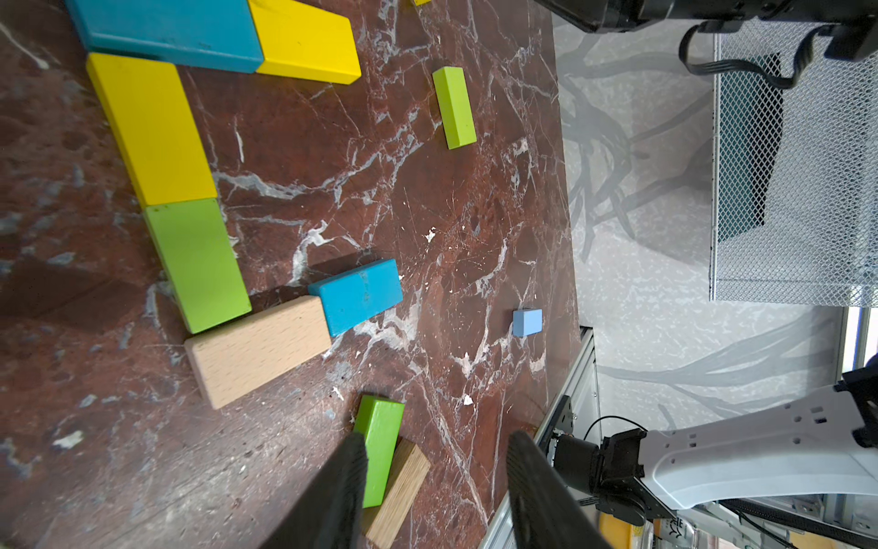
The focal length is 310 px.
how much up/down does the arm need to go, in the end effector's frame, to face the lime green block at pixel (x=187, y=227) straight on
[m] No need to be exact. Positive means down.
-0.05

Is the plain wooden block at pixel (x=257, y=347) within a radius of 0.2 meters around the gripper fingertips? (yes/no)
Yes

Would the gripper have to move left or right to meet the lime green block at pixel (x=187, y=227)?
left

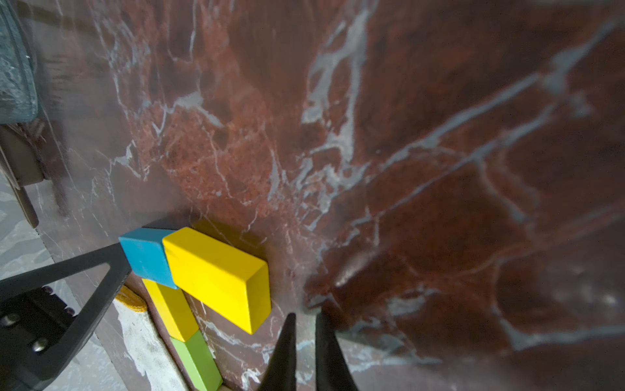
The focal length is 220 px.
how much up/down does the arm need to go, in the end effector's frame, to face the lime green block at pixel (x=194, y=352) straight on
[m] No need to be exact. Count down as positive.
+0.08

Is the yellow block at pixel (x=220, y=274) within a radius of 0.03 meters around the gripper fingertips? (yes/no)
No

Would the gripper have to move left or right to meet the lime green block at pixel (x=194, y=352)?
left

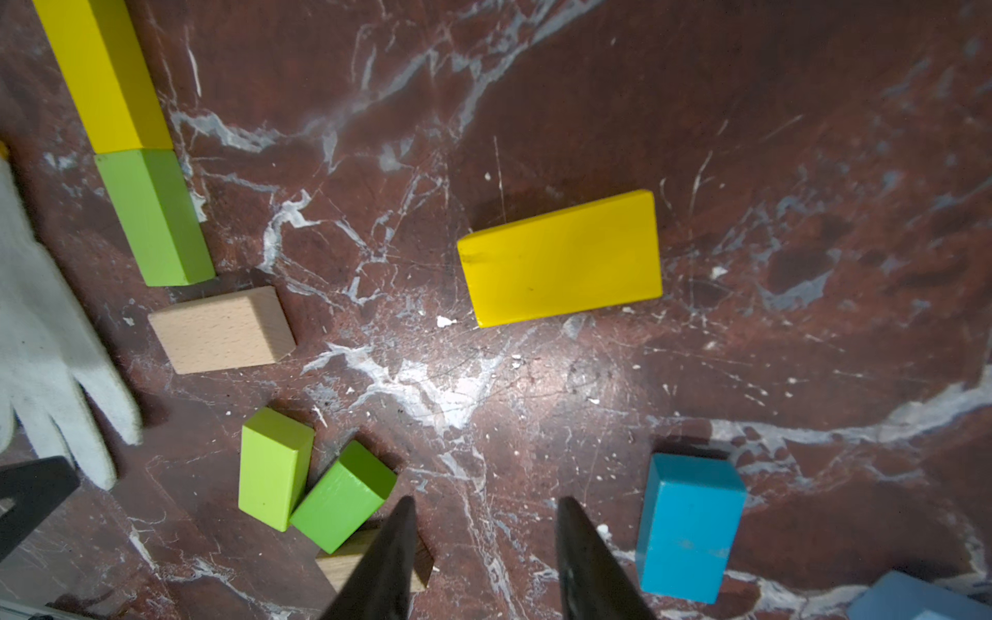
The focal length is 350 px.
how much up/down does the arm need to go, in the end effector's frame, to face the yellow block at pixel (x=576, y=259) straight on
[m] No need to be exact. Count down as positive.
-0.05

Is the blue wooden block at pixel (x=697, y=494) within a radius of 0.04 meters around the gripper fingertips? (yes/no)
No

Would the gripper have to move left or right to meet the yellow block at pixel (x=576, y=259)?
right

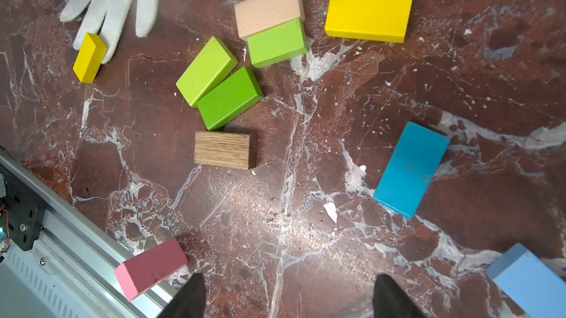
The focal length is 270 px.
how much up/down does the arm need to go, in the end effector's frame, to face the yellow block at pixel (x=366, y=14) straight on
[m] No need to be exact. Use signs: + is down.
-0.07

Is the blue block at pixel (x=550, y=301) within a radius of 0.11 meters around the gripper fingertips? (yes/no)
No

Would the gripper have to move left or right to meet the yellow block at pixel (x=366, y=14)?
right

